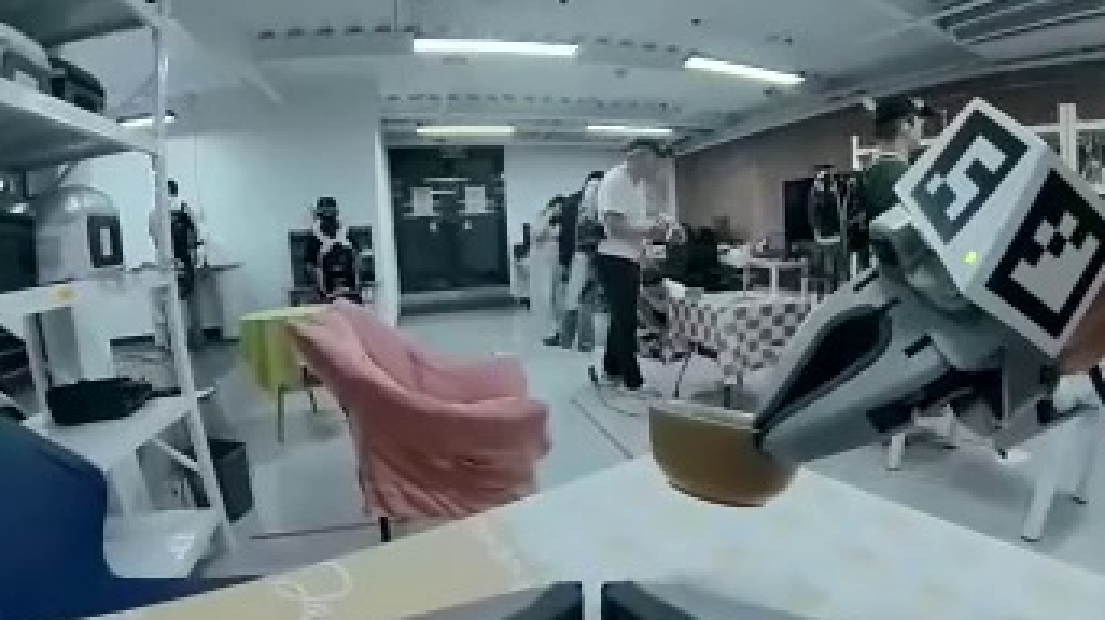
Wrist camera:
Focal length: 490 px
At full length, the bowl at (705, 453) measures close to 0.085 m.
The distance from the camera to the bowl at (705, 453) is 0.268 m.
